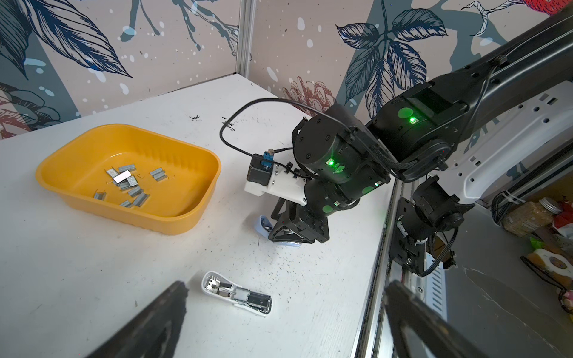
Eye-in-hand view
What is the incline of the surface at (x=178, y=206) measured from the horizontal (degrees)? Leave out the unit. 1
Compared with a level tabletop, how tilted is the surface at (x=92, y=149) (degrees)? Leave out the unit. 84
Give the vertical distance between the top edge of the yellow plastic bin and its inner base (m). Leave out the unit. 0.064
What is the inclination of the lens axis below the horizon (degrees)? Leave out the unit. 44
